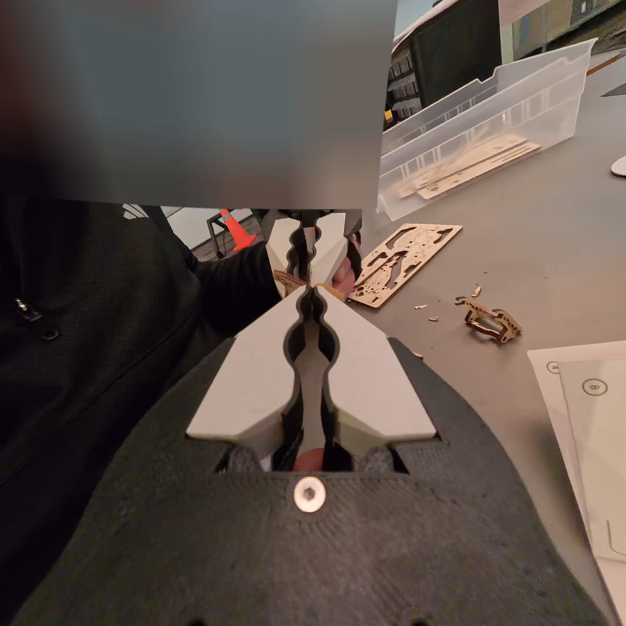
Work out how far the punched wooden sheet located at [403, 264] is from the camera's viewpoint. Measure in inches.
12.9 in

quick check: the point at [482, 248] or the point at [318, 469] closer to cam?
The point at [318, 469]

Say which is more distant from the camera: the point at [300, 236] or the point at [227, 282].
The point at [227, 282]

